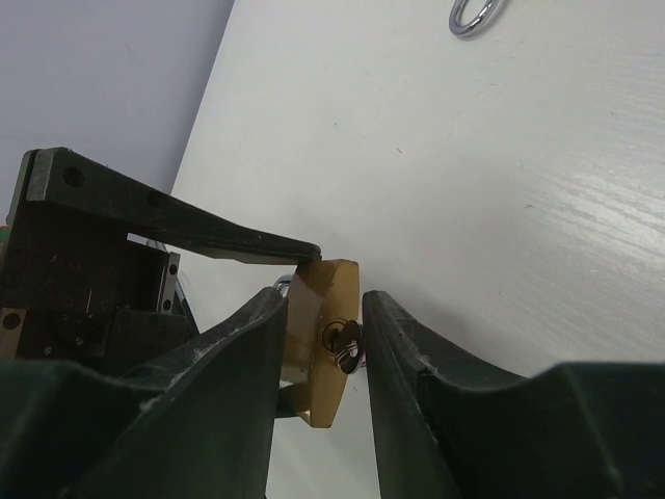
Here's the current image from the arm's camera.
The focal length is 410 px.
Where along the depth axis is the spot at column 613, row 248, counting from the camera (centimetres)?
17.4 cm.

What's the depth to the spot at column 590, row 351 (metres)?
0.174 m.

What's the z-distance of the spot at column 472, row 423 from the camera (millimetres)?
51 mm.

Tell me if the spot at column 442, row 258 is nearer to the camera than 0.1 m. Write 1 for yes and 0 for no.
0

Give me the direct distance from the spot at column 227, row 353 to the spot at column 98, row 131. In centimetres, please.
71.6 cm.

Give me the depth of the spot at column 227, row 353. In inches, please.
3.3 in.

